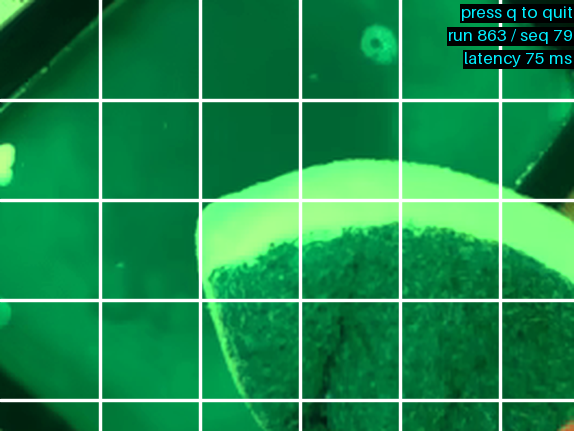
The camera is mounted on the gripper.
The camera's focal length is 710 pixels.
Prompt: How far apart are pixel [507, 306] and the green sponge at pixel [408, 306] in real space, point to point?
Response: ~1.1 cm

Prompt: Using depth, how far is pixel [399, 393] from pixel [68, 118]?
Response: ~22.3 cm

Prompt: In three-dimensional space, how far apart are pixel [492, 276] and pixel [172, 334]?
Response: ~21.2 cm

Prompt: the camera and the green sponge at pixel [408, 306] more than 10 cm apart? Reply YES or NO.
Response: NO

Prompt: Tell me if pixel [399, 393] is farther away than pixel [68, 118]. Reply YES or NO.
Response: NO

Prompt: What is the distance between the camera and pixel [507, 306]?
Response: ~7.5 cm

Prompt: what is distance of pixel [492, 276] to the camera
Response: ~7.3 cm

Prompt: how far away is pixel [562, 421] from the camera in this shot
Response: ~8.3 cm

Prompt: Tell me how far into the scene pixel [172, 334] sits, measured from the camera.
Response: ~27.1 cm

